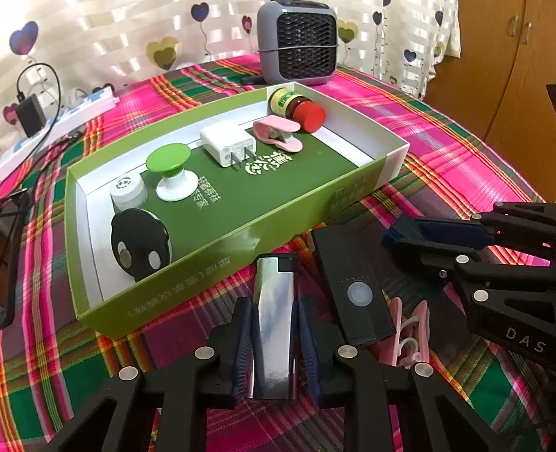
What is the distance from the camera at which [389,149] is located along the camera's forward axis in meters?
0.190

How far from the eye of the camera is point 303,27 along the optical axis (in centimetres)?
25.1

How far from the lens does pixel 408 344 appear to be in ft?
0.335

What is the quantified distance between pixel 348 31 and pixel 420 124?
49.0 centimetres

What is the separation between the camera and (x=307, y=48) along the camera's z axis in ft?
0.895

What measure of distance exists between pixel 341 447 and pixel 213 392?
2.93 inches

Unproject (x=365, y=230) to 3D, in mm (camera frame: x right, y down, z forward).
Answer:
(58, 3, 160)

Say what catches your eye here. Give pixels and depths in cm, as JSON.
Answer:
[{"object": "green box", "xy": [231, 243], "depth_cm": 11.5}]

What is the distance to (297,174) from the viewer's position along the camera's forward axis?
7.54 inches

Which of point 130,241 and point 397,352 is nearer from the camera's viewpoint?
point 397,352

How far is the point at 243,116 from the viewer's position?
0.234 metres

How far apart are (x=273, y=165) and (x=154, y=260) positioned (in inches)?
4.68

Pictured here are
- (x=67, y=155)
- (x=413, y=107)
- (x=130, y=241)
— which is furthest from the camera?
(x=413, y=107)

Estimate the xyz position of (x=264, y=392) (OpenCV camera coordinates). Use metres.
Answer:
(-0.005, 0.070, 0.090)

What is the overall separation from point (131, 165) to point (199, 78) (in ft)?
0.882

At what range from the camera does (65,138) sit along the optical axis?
25.9cm

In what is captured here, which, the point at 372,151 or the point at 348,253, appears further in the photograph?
the point at 372,151

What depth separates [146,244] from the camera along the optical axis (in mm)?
119
